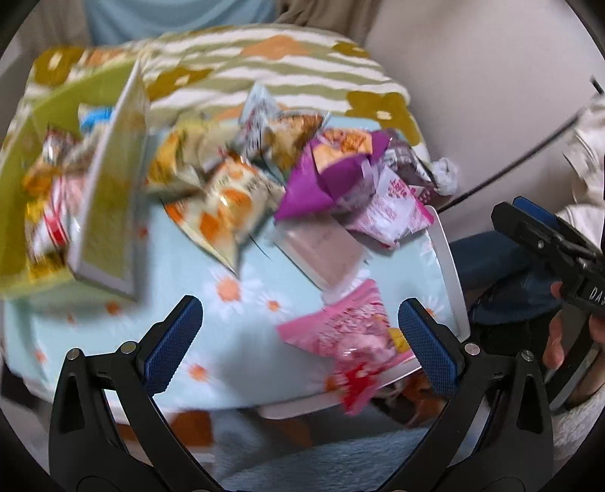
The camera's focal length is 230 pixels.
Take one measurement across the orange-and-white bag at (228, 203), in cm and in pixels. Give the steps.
Physical size ≈ 10.5 cm
Opposite edges: (197, 244), (256, 168)
Size in the image = √((256 - 197)² + (244 - 168)²) = 96 px
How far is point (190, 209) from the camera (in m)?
0.232
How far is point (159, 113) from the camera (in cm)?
53.9
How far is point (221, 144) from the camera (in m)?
0.235
